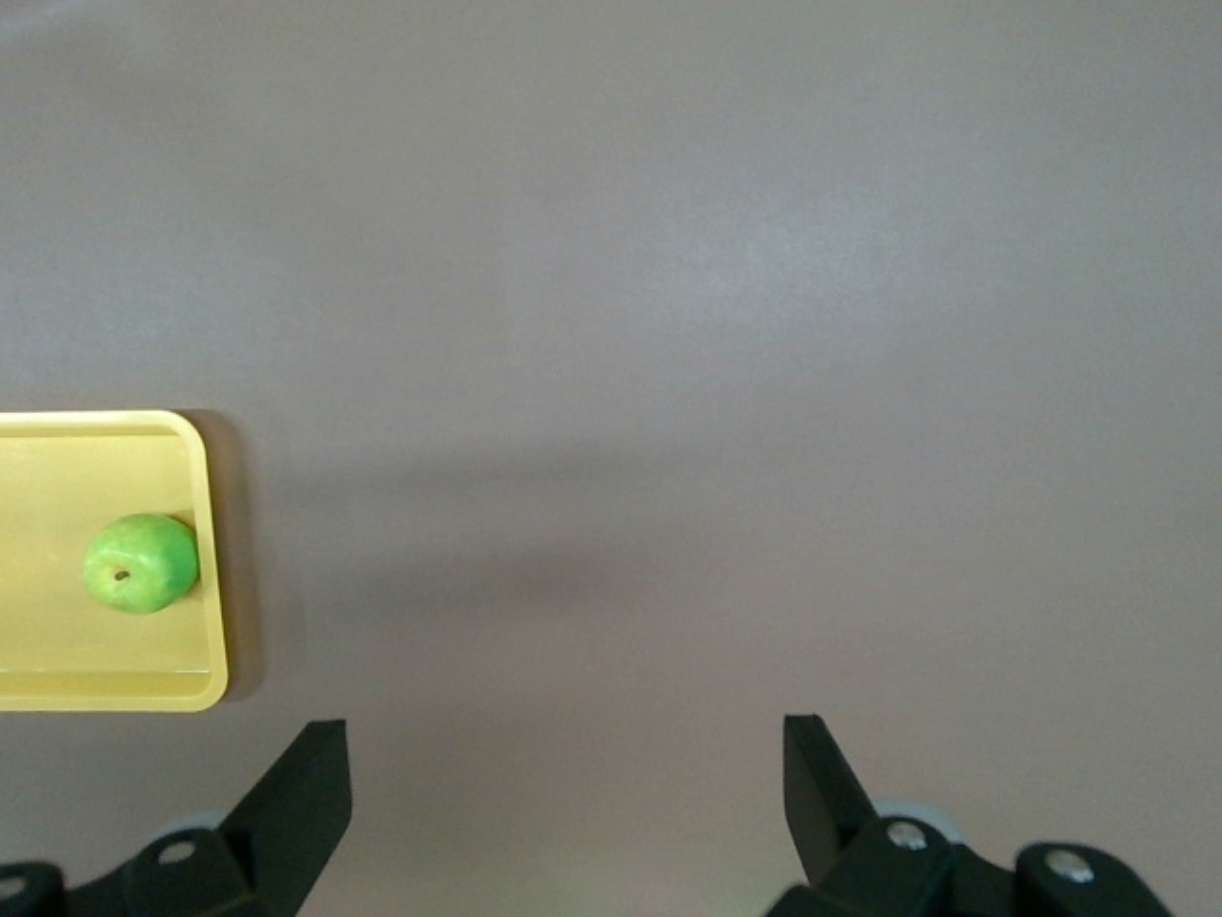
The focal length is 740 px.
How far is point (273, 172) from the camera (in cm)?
59.7
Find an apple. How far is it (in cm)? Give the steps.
Position in the image: (142, 566)
Endpoints: (141, 514), (141, 614)
Span in the image = 614 − 514 = 100 px
Actual span ≈ 8.0 cm
Depth = focal length × actual span / span in the image = 740 × 8.0 / 100 = 59.2 cm
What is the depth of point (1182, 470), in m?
0.590
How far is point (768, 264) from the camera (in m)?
0.585
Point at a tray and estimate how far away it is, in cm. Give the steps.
Position in the image: (117, 684)
Endpoints: (115, 411), (115, 709)
Span in the image = 709 − 411 = 298 px
Actual span ≈ 26.4 cm
Depth = focal length × actual span / span in the image = 740 × 26.4 / 298 = 65.6 cm
